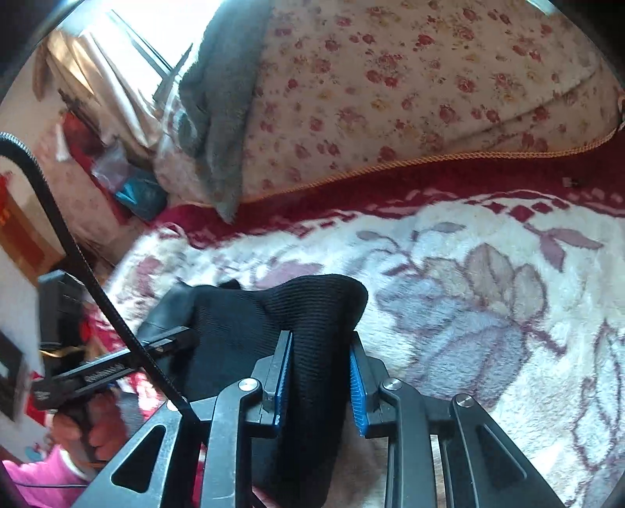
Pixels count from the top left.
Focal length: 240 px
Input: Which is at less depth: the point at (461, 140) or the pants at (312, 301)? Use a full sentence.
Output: From the camera's viewpoint, the closer of the point at (461, 140) and the pants at (312, 301) is the pants at (312, 301).
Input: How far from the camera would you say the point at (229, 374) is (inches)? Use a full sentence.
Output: The point at (229, 374) lies at roughly 6.0 in from the camera.
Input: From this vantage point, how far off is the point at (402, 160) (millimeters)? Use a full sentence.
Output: In camera coordinates, the point at (402, 160) has a depth of 309 mm.
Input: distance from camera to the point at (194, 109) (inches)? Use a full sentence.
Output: The point at (194, 109) lies at roughly 16.5 in from the camera.
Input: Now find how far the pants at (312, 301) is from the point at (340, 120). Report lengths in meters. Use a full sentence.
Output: The distance of the point at (340, 120) from the pants at (312, 301) is about 0.342 m.
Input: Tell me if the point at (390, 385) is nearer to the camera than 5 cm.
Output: No
